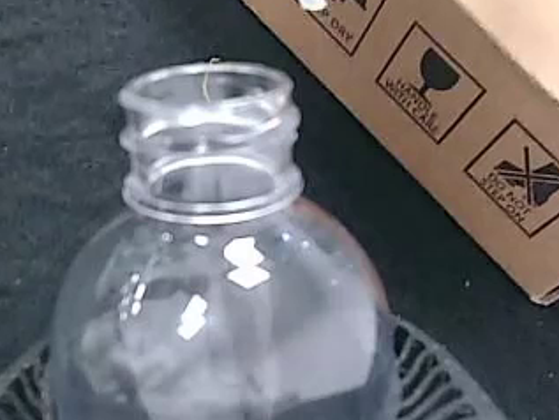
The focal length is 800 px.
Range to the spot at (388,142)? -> 0.202 m, roughly.
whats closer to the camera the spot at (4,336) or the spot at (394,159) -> Going with the spot at (4,336).
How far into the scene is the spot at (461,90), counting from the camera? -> Its depth is about 0.175 m.
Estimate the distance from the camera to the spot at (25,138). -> That's 0.183 m.
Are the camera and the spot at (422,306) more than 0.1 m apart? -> yes
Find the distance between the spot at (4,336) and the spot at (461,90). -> Estimated: 0.109 m.
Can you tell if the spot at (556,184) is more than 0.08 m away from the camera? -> yes
